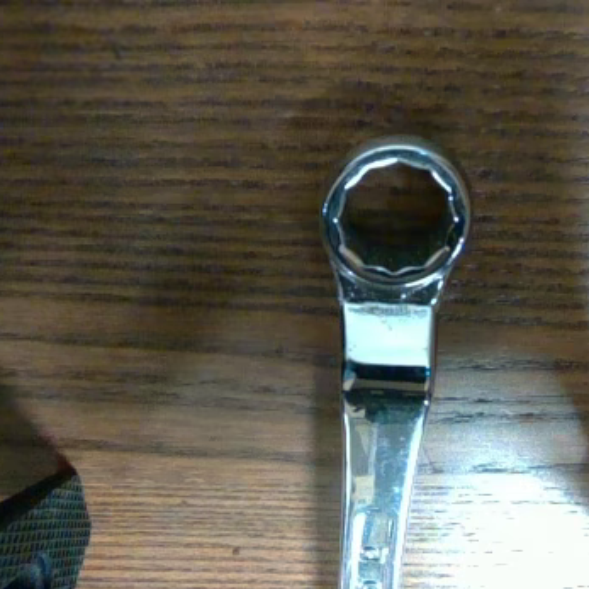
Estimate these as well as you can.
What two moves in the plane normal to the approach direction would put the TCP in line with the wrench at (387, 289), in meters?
right by 0.005 m / up by 0.043 m
